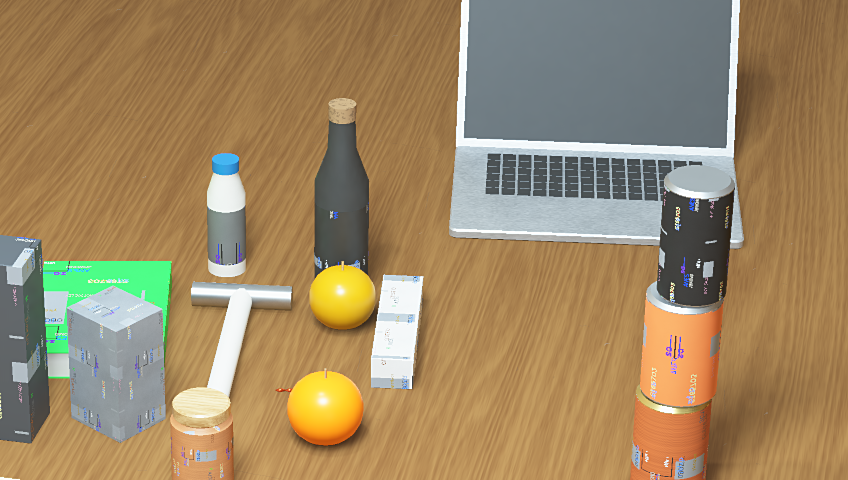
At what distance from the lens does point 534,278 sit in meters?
3.03

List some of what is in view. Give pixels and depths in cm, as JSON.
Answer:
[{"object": "box", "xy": [116, 363], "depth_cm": 265.9}, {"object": "can", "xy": [680, 352], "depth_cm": 253.9}]

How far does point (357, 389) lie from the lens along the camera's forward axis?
2697mm

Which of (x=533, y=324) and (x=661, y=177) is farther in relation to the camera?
(x=661, y=177)

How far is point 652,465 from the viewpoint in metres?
2.60

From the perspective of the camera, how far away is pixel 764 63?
358.8cm

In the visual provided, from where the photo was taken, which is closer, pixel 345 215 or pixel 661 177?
pixel 345 215

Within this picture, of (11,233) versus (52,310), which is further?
(11,233)

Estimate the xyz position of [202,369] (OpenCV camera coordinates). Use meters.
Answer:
(-0.235, 0.137, 2.837)

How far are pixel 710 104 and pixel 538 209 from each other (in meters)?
0.29

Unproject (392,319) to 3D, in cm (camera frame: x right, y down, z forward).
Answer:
(-3.4, 8.5, 286.7)

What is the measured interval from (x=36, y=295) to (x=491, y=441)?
0.48m

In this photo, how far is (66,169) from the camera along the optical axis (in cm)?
325.7

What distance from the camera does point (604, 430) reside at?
274.4 centimetres

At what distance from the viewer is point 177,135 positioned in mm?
3349

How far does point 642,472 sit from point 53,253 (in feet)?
2.65

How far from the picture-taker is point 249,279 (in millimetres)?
3017

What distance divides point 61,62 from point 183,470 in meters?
1.09
